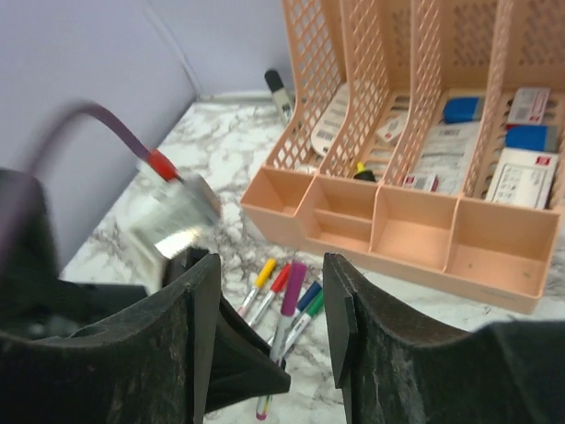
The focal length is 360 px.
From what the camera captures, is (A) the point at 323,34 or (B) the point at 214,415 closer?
(B) the point at 214,415

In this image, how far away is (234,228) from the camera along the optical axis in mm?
550

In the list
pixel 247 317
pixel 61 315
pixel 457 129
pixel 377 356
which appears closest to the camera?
pixel 377 356

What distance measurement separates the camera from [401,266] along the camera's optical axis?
1.262 ft

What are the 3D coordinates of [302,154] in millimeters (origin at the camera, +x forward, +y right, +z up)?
(556, 30, 87)

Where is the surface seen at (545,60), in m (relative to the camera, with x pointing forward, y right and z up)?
(0.449, 0.332, 0.192)

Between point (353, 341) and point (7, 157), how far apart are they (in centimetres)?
67.2

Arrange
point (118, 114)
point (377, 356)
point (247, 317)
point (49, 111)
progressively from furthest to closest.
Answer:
point (118, 114) > point (49, 111) > point (247, 317) > point (377, 356)

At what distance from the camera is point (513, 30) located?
0.44 metres

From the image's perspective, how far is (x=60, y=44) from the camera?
1.974 ft

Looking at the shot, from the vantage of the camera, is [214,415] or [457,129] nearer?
[214,415]

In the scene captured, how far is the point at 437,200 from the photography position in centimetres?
36.3

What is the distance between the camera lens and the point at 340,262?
0.13 m

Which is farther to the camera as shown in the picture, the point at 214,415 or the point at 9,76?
the point at 9,76

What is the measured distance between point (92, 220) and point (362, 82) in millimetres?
556

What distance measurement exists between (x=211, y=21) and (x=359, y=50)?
33.3cm

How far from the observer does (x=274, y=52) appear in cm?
65.2

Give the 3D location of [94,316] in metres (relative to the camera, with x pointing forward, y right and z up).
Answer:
(0.214, -0.111, -0.062)

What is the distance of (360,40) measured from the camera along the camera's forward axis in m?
0.46

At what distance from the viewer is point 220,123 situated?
0.73 metres

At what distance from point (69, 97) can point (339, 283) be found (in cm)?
68.3

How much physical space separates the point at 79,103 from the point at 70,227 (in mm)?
225

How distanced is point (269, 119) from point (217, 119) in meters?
0.12
